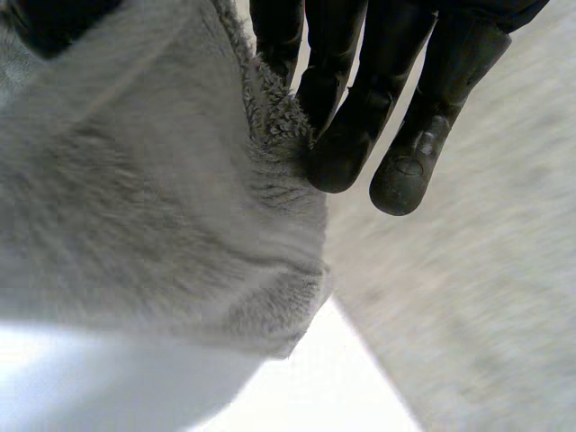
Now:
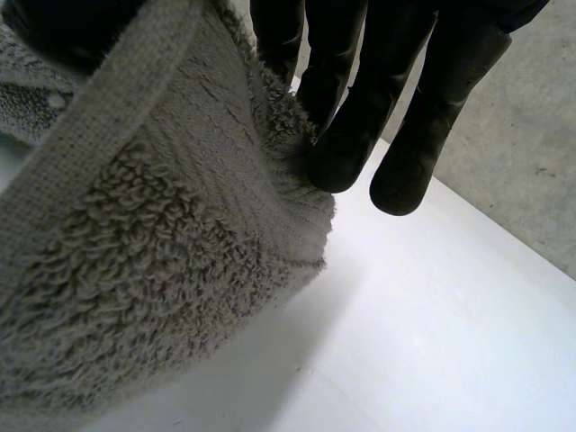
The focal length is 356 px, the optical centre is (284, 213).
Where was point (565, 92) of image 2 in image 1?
[501, 325]
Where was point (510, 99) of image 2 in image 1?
[454, 312]
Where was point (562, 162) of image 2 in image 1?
[488, 390]
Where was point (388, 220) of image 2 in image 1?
[298, 420]
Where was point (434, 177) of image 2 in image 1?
[370, 357]
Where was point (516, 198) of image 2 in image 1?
[440, 407]
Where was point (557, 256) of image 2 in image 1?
out of view
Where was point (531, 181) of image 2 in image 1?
[457, 396]
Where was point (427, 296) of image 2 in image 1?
out of view
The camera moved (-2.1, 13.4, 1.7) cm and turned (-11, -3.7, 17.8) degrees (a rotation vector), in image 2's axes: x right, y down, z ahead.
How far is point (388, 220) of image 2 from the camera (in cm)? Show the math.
Same point in image 1: (298, 420)
Lens distortion: small
Without the rotation = (298, 420) rotated by (11, 3.7, -17.8) degrees = (367, 323)
Shift in y = 323 - 220 = 103 px
Pixels from centre = 323 - 213 = 110 px
Depth = (focal length · move down - pixels from centre · move ahead) / shift = (356 · 13.4 - 110 · 1.7) / 103 = (4770.4 - 187) / 103 = 4583.4 / 103 = 44.5 cm
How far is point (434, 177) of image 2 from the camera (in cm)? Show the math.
Same point in image 1: (370, 357)
Lens distortion: small
Without the rotation = (370, 357) rotated by (11, 3.7, -17.8) degrees = (418, 251)
Shift in y = 251 - 177 = 74 px
Pixels from centre = 251 - 213 = 38 px
Depth = (focal length · move down - pixels from centre · move ahead) / shift = (356 · 13.4 - 38 · 1.7) / 74 = (4770.4 - 64.6) / 74 = 4705.8 / 74 = 63.6 cm
